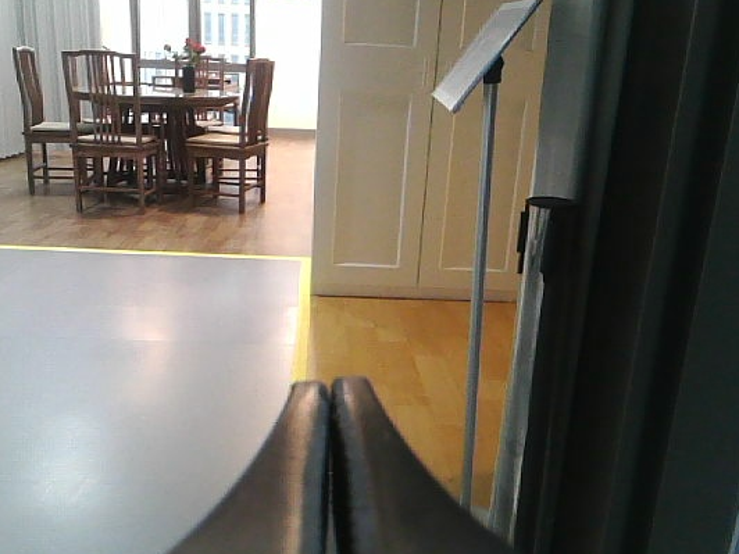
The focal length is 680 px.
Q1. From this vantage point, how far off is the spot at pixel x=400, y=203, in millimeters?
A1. About 2870 mm from the camera.

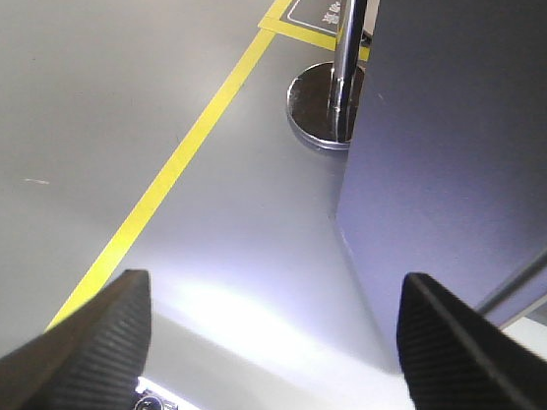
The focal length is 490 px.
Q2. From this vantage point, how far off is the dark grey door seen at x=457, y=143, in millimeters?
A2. About 525 mm from the camera.

